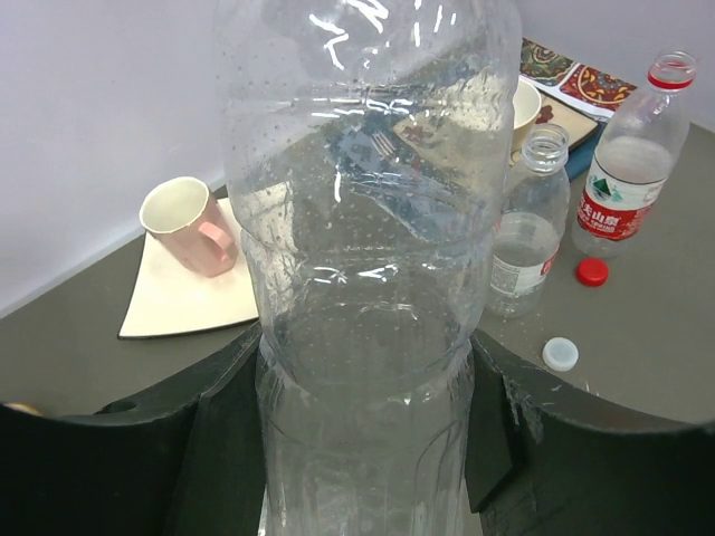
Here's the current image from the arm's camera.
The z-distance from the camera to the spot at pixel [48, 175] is twenty-two inches.
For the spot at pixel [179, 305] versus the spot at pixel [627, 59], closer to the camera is the spot at pixel [179, 305].
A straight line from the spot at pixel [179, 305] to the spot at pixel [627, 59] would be twenty-nine inches long.
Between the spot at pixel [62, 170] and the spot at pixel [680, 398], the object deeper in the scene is the spot at pixel [62, 170].
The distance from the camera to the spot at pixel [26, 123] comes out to twenty inches.
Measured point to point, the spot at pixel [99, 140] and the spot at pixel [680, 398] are twenty-eight inches apart.
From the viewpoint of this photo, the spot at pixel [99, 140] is twenty-two inches away.
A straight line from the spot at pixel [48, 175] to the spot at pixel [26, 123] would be three inches long.
